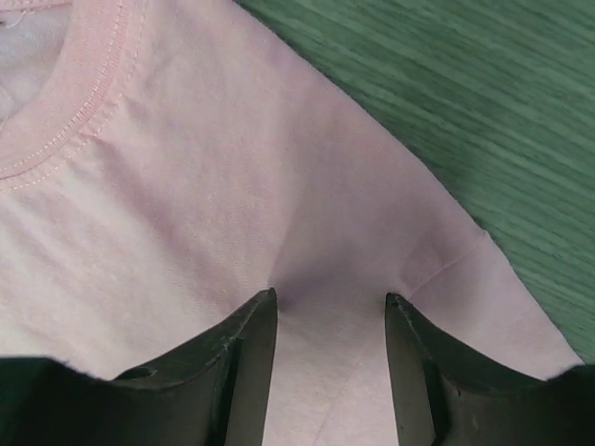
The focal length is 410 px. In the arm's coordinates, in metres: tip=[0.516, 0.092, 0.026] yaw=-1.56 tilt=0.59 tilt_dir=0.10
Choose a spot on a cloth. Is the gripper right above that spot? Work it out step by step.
Cloth: at (187, 173)
Where the gripper would land: (330, 299)
Gap right in the picture ≈ -0.049 m
Gap up in the picture ≈ 0.045 m
Picture right, in the arm's axes = (cos(yaw), sin(yaw)) = (cos(-1.56), sin(-1.56)) = (0.011, -1.000)
Picture up, in the arm's axes = (-sin(yaw), cos(yaw)) = (1.000, 0.011)
Move = gap right × picture right + gap up × picture up = -0.049 × (0.011, -1.000) + 0.045 × (1.000, 0.011) = (0.044, 0.049) m
Goal = tip + move = (0.516, 0.092) + (0.044, 0.049) = (0.560, 0.141) m
Distance to move = √(0.044² + 0.049²) = 0.066 m
Lined up (within 0.02 m)? 0.066 ≥ 0.02, so no
